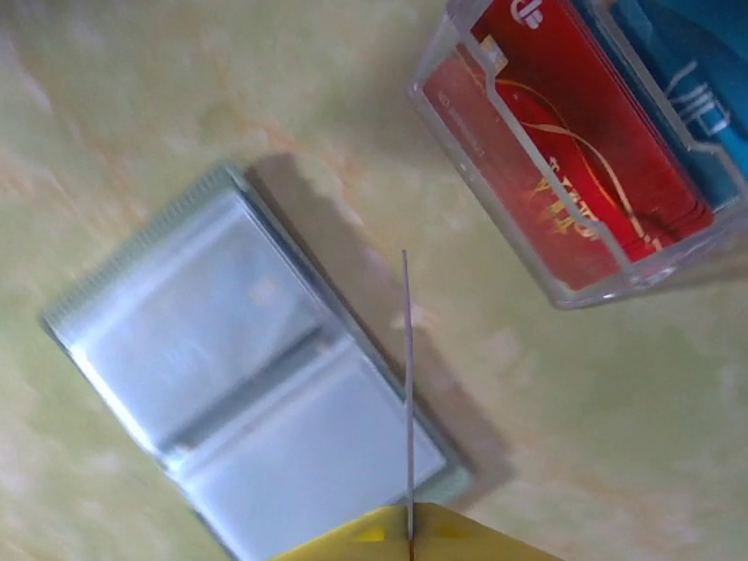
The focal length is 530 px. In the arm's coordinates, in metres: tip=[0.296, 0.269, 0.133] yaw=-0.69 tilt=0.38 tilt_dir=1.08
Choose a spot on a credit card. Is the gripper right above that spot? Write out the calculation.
Credit card: at (406, 392)
Going straight down, the gripper lands at: (431, 397)
Error right in the image ≈ -0.009 m
Error up in the image ≈ 0.003 m
Image right, in the arm's axes = (cos(yaw), sin(yaw)) = (cos(-0.69), sin(-0.69)) = (0.771, -0.637)
Image up, in the arm's axes = (-sin(yaw), cos(yaw)) = (0.637, 0.771)
Move = error right × image right + error up × image up = -0.009 × (0.771, -0.637) + 0.003 × (0.637, 0.771) = (-0.005, 0.008) m
Goal = tip + move = (0.296, 0.269) + (-0.005, 0.008) = (0.291, 0.277) m
Distance to move = √((-0.005)² + 0.008²) = 0.009 m
Lined up (within 0.02 m)? 0.009 < 0.02, so yes
